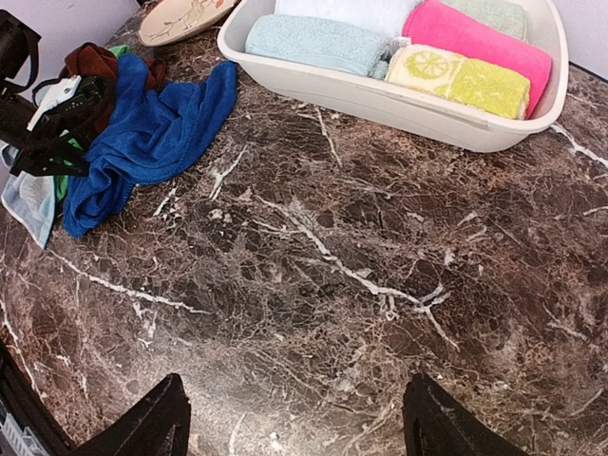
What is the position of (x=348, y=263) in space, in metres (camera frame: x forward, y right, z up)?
(0.275, 0.045, -0.030)

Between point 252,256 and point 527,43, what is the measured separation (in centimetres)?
38.4

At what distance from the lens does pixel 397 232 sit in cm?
27.4

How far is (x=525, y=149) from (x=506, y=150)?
2.4 centimetres

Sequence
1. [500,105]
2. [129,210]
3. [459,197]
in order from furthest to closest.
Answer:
1. [129,210]
2. [459,197]
3. [500,105]

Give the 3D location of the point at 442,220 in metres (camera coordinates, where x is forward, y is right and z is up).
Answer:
(0.268, 0.130, 0.007)

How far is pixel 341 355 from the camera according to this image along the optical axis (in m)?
0.25

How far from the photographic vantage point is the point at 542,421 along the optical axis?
0.614 ft

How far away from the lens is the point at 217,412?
25.4 cm

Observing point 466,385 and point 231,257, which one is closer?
point 466,385

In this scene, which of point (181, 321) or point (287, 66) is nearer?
point (287, 66)

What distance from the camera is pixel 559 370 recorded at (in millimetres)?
198

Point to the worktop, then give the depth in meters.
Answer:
(332,286), 0.272 meters

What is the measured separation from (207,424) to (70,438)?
206 mm

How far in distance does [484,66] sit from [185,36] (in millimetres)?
424

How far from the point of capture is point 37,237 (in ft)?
1.23

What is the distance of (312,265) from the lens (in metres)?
0.28

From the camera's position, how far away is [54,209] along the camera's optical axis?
0.38 m
